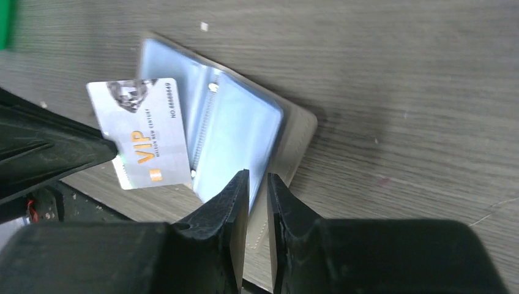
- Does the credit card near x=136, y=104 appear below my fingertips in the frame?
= no
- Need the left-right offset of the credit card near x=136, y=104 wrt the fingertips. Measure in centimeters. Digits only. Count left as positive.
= +8.2
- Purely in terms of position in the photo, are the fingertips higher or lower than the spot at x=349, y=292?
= higher
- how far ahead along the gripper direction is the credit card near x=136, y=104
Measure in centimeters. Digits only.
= 5.5
